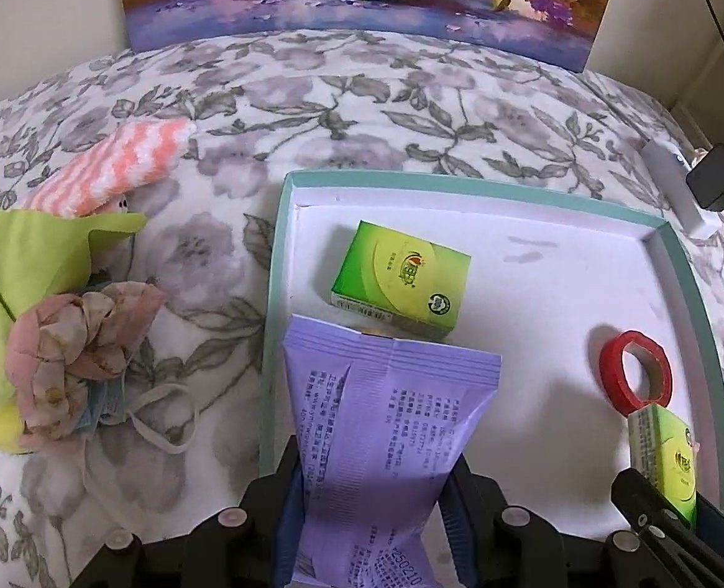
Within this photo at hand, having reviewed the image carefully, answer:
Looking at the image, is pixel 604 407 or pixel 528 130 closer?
pixel 604 407

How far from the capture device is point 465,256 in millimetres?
196

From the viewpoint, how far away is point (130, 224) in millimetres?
162

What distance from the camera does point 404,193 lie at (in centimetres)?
22.8

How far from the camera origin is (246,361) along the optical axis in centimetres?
18.9

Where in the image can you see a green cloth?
(28, 268)

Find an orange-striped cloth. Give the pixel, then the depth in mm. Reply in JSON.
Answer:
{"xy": [116, 167], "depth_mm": 151}

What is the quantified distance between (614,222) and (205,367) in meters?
0.293

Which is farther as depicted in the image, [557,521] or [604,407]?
[604,407]

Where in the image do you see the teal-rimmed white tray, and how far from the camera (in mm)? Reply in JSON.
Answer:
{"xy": [688, 300], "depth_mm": 208}

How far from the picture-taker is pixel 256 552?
2.51 inches

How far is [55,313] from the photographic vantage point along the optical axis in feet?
0.409

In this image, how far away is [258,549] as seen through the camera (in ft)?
0.213

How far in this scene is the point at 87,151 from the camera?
0.168 metres

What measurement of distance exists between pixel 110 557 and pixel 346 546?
7.0cm

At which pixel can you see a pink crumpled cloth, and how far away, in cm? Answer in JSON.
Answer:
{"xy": [79, 349], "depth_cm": 13.1}

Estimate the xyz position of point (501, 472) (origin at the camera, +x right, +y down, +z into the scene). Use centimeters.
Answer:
(7.0, 8.7, 16.7)

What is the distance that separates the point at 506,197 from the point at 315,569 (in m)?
0.226

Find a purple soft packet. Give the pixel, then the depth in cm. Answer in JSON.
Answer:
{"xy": [380, 425], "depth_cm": 9.5}

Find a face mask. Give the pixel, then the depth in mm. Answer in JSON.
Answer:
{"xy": [146, 411], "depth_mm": 172}

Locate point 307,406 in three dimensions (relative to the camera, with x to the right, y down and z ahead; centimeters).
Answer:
(-1.5, 2.9, 9.6)

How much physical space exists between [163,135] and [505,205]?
8.05 inches
